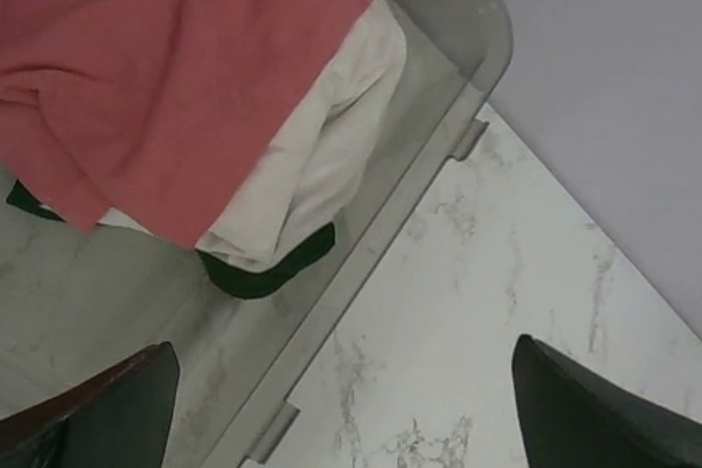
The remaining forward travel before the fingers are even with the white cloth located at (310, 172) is 216 millimeters.
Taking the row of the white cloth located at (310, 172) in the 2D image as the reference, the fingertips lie below it.
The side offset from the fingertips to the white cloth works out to 21 millimeters left.
